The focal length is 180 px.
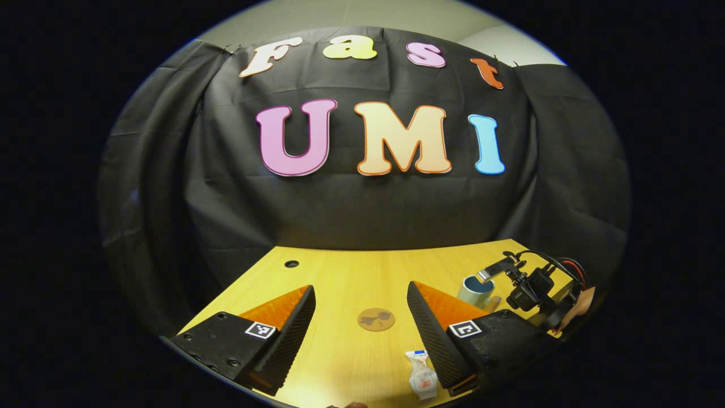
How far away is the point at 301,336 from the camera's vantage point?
0.084 metres

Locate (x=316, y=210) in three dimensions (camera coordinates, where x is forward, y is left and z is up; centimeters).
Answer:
(64.5, 16.6, -1.1)

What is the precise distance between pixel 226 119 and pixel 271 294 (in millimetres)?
758

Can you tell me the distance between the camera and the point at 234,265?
0.623 meters

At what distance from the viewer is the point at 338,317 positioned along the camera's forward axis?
1.128ft

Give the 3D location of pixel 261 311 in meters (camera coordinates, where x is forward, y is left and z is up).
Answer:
(0.084, 0.064, -0.075)

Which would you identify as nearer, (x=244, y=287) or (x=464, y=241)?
(x=244, y=287)

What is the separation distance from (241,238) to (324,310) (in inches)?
19.98

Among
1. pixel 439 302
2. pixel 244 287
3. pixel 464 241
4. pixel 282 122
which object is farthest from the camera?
pixel 464 241

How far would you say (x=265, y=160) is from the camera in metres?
0.575

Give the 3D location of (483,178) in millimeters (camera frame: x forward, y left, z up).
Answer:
(605, -488, 136)

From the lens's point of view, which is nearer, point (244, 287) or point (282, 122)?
point (244, 287)

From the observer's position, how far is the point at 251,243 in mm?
647

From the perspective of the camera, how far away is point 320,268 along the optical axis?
1.841 feet

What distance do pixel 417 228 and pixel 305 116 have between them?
0.627 meters

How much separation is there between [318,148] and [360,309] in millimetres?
562

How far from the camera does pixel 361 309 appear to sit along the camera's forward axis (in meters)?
0.371

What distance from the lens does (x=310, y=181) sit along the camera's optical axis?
61.2 centimetres

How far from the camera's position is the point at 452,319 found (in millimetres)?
76

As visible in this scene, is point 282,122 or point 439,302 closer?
point 439,302

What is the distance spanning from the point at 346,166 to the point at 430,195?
32.2 centimetres

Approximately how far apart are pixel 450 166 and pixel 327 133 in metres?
0.457

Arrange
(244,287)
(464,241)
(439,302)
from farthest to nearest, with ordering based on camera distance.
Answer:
(464,241), (244,287), (439,302)
